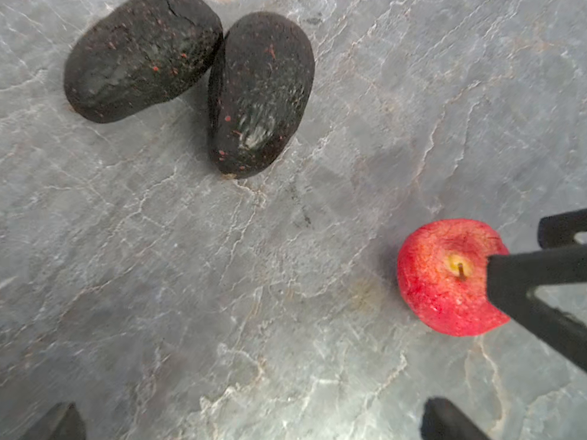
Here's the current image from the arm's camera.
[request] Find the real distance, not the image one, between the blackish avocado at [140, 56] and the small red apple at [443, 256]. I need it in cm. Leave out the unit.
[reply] 17.7
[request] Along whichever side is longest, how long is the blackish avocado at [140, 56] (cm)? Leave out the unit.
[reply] 8.7
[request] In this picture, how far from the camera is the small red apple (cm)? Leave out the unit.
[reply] 19.5
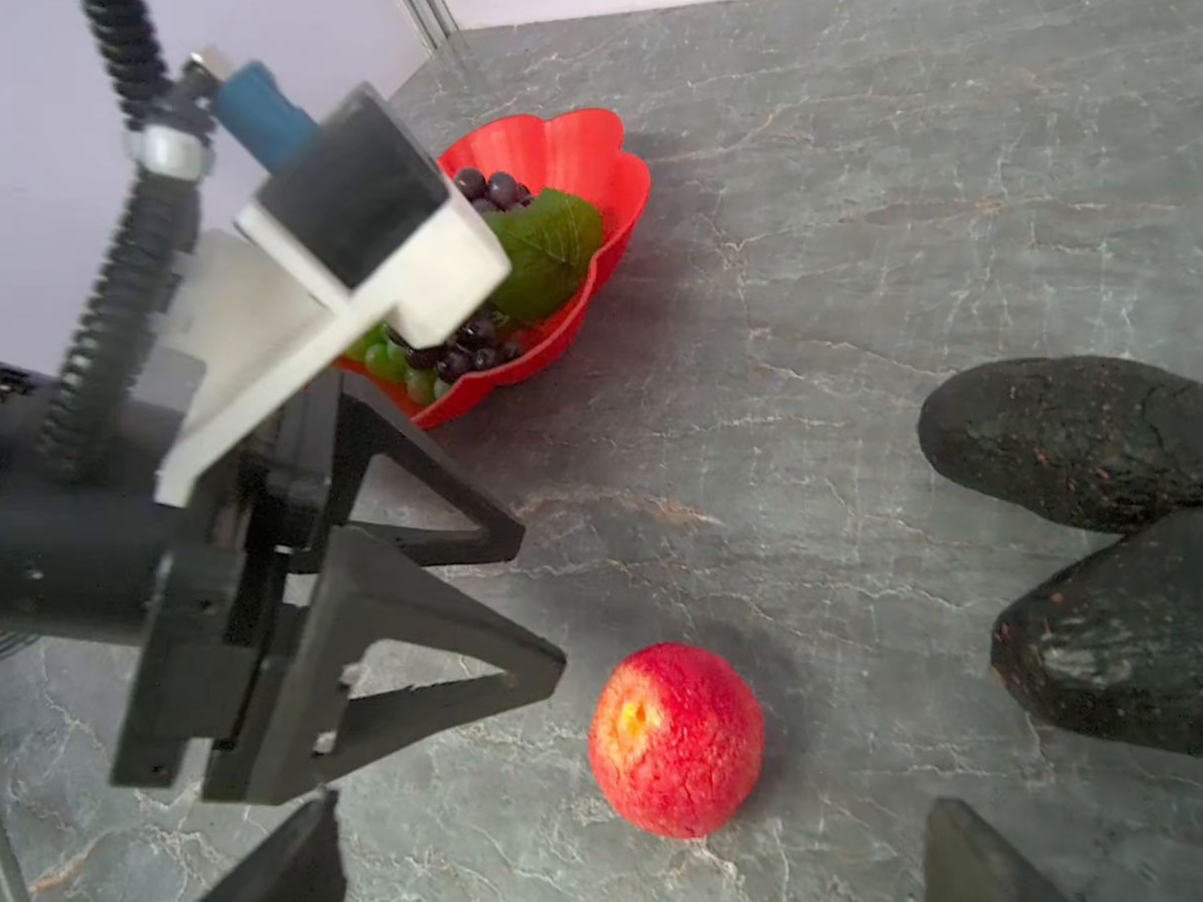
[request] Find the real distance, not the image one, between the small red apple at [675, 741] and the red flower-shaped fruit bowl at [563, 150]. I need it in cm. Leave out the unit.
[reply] 36.7
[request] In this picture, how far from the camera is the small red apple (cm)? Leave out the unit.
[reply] 19.6
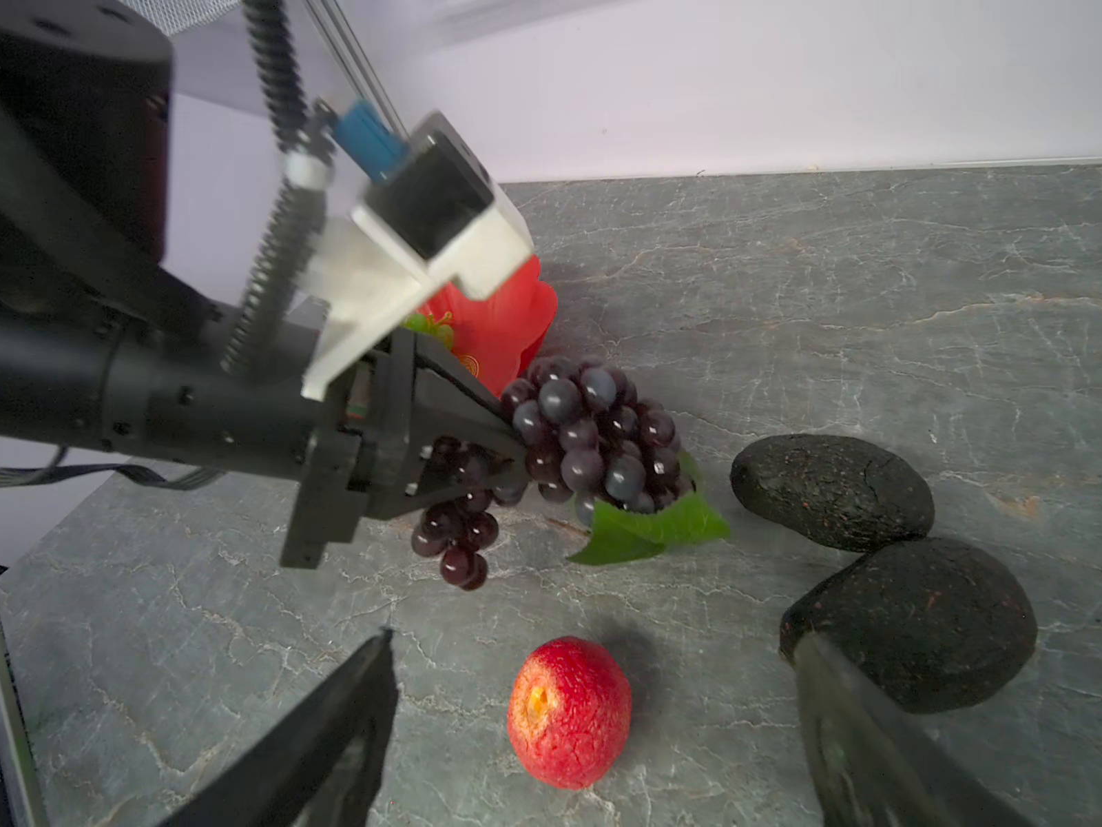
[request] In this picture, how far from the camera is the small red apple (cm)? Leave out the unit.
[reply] 19.5
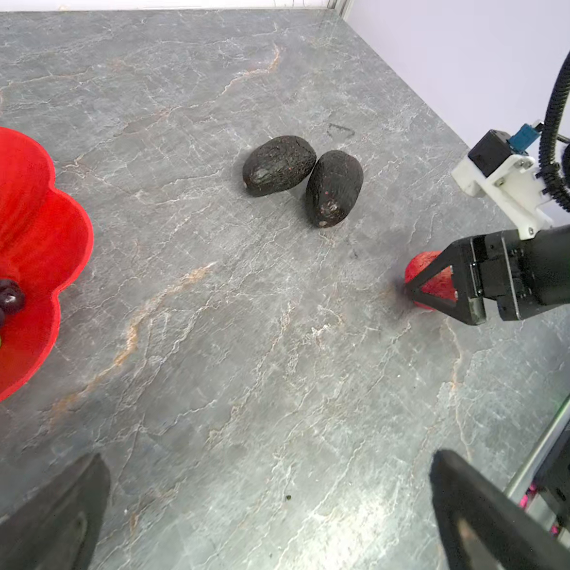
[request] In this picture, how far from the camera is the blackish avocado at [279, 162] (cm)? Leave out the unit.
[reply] 34.0
